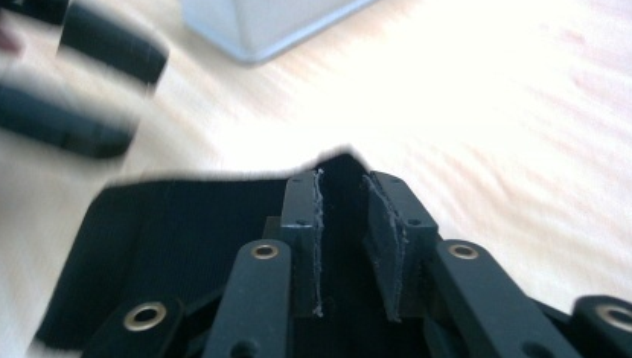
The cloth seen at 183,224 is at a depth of 15 centimetres.
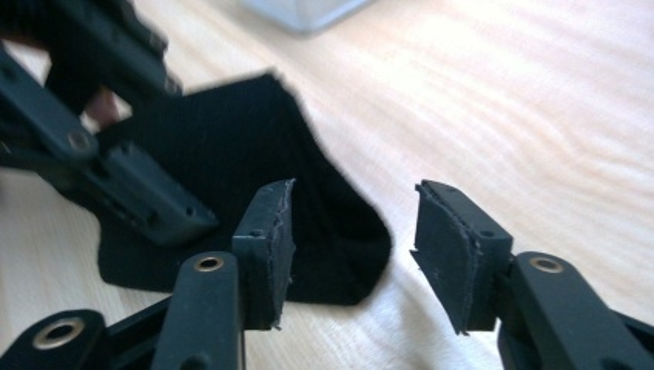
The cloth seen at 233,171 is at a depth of 12 centimetres.
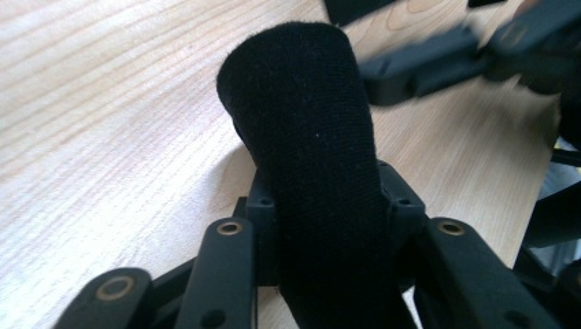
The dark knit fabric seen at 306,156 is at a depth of 7 centimetres.
